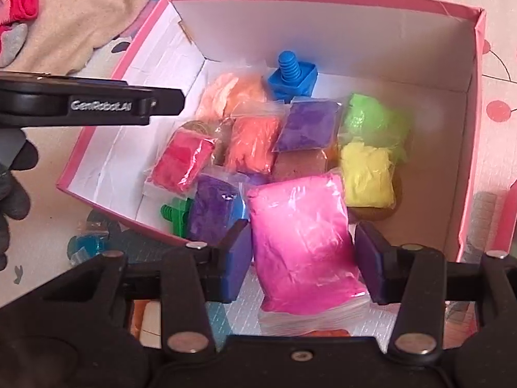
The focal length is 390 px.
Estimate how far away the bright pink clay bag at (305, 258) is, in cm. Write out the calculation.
Physical size ≈ 4.9 cm
Opposite edges: (291, 180), (316, 313)
Apparent size = sqrt((316 - 291)^2 + (313 - 180)^2) = 135 px
Depth = focal length * physical size / apparent size = 390 * 4.9 / 135 = 14.2 cm
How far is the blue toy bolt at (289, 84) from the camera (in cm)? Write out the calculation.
Physical size ≈ 3.9 cm
Opposite edges: (282, 100), (301, 61)
Apparent size = sqrt((301 - 282)^2 + (100 - 61)^2) = 43 px
Depth = focal length * physical size / apparent size = 390 * 3.9 / 43 = 35.4 cm
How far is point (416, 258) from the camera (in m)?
0.09
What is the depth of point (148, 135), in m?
0.35
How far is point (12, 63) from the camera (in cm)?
41.8
